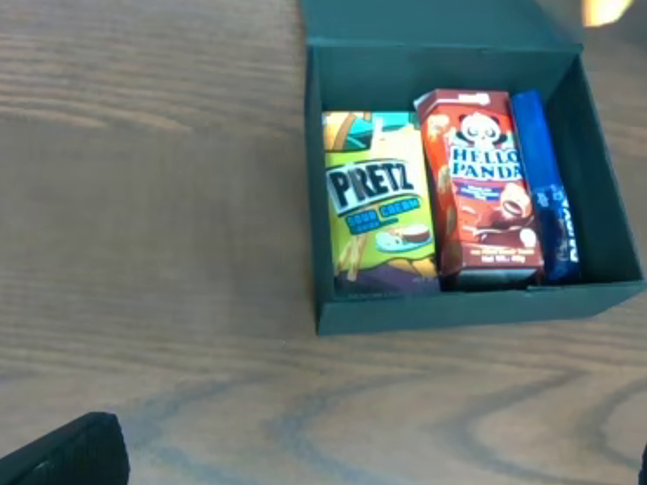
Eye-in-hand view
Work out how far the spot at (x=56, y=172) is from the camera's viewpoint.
Maybe 16.5 in.
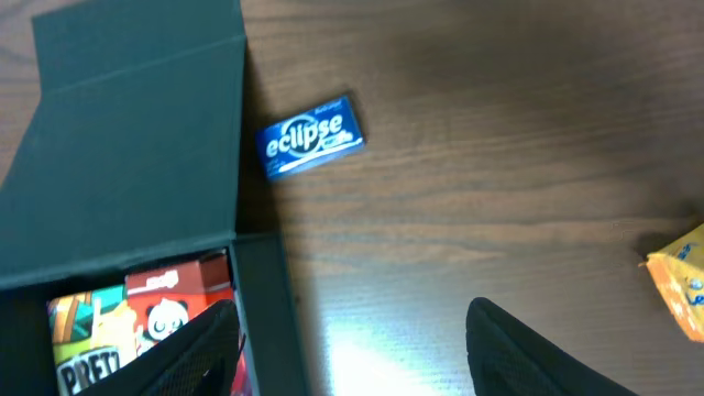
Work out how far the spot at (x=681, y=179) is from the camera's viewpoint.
Maybe 9.8 in.
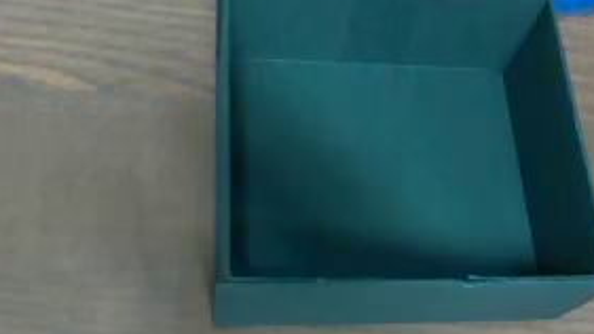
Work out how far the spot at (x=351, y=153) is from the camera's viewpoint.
Maybe 17.2 in.
